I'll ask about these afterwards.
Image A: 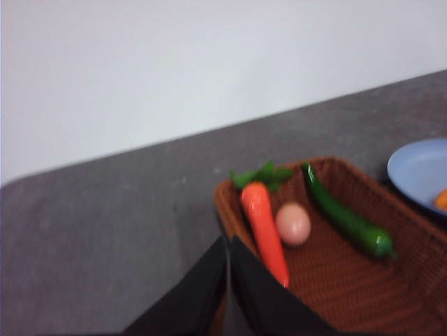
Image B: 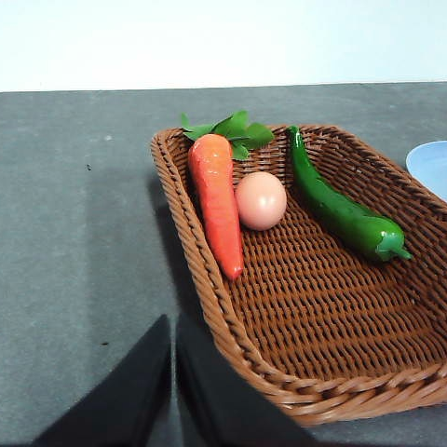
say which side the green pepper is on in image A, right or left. right
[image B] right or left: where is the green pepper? right
